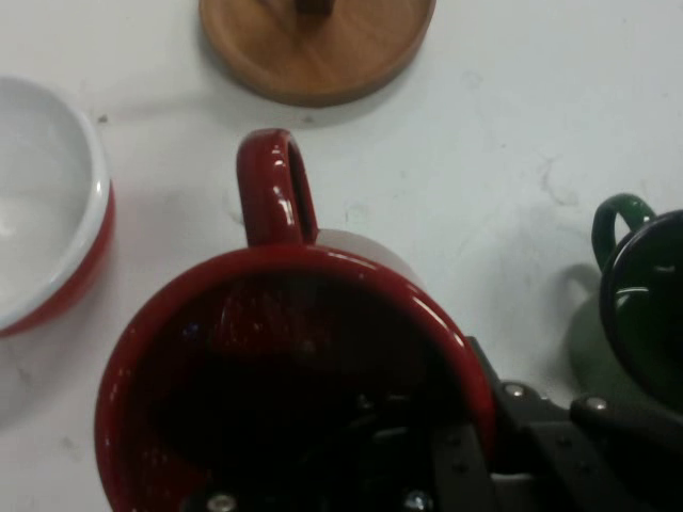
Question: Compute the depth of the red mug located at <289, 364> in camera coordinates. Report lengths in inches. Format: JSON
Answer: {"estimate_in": 7}

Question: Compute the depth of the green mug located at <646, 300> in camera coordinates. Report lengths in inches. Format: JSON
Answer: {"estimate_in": 13}

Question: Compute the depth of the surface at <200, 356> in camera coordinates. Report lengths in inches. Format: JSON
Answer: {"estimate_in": 7}

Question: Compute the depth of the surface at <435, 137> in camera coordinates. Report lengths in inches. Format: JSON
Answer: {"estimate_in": 15}

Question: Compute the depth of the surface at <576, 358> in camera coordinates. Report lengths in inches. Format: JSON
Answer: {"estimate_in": 13}

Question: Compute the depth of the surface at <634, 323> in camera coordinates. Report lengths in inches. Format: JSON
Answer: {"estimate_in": 13}

